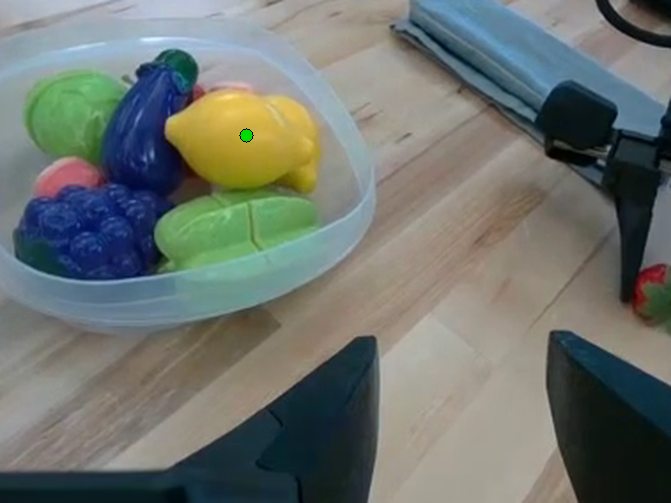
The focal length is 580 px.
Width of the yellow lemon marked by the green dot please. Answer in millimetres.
47 mm.
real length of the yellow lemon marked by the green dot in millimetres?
74 mm.
